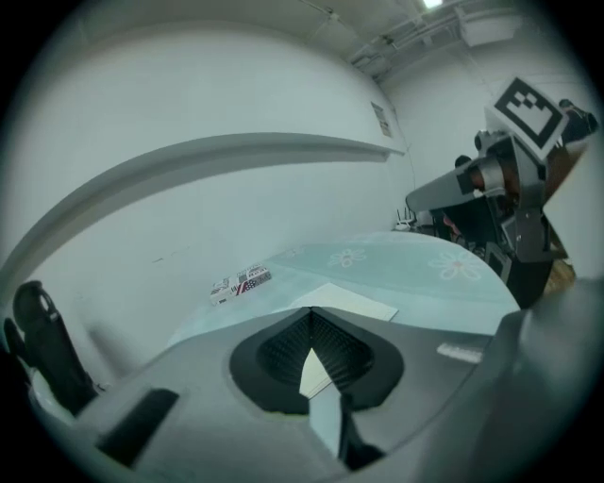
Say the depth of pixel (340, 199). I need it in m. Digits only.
1.26
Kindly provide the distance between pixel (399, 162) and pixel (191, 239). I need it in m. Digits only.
2.88
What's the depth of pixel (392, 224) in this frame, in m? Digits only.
1.85
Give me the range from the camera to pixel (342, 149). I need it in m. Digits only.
1.29
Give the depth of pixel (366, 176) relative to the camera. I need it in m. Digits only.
1.51
